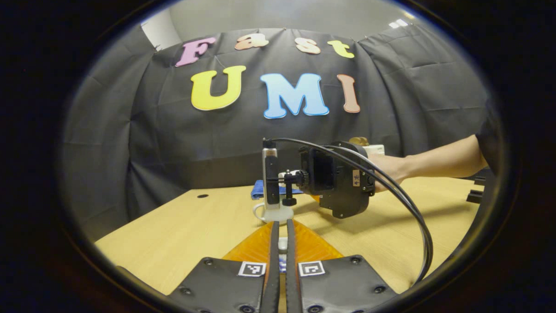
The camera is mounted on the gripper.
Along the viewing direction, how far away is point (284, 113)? 77 cm
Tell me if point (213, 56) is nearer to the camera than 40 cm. no
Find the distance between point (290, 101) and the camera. 77 cm
